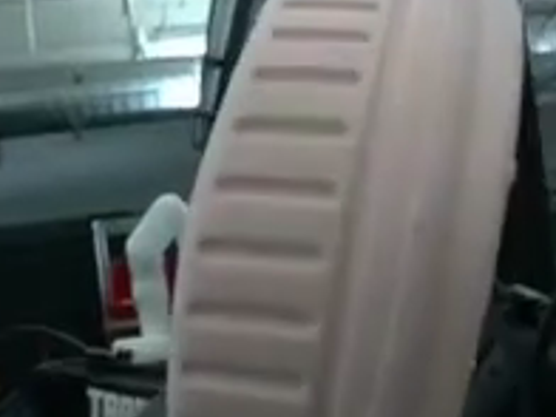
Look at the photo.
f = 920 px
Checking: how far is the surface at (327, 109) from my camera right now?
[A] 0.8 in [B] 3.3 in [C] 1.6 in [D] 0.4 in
B

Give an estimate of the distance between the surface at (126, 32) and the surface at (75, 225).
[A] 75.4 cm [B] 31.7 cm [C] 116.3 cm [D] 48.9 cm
C

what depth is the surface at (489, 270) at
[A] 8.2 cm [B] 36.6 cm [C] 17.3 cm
A

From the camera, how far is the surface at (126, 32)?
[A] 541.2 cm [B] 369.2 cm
A

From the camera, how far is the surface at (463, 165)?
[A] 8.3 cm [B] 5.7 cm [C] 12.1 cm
A

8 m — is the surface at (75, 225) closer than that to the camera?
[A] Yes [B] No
A

